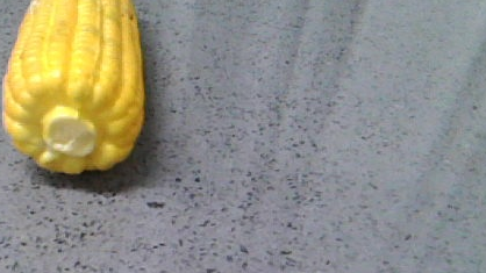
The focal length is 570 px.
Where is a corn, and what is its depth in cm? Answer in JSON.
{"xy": [72, 105], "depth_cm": 18.3}
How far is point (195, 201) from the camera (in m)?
0.209
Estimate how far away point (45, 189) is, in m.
0.206
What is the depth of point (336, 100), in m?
0.281
